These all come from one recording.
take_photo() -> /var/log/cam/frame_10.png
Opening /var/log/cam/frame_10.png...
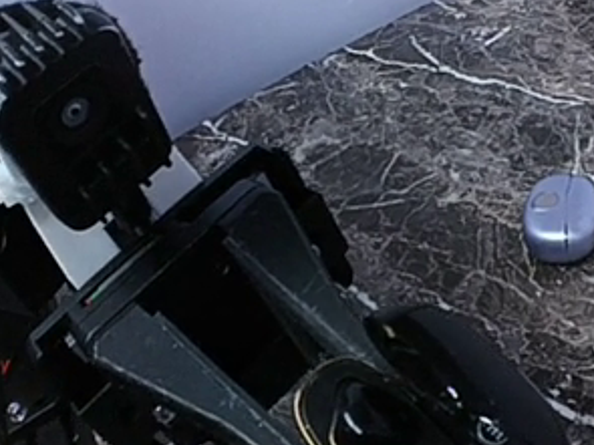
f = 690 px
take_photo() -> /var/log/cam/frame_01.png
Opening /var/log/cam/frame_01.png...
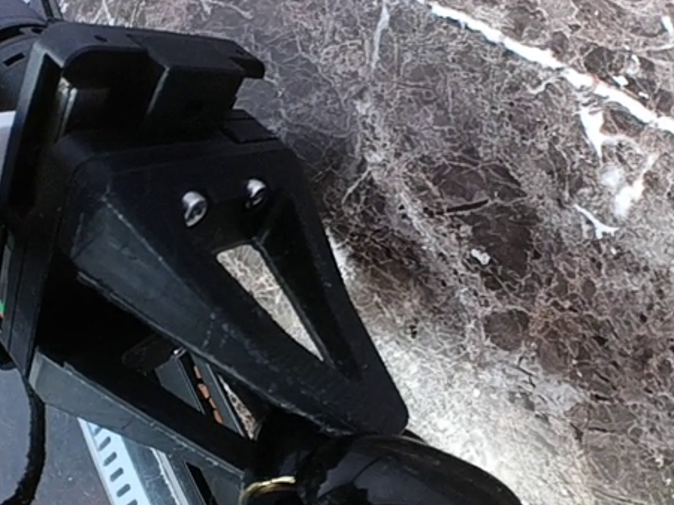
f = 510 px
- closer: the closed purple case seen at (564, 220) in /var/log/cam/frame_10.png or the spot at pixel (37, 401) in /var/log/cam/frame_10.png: the closed purple case seen at (564, 220) in /var/log/cam/frame_10.png
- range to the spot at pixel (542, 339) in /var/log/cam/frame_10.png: 0.344 metres
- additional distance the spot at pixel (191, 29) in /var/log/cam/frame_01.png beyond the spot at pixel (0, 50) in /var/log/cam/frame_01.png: 0.175 metres
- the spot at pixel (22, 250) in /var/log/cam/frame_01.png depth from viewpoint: 0.098 metres
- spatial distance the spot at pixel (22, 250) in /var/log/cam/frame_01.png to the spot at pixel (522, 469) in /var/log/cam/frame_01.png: 0.176 metres
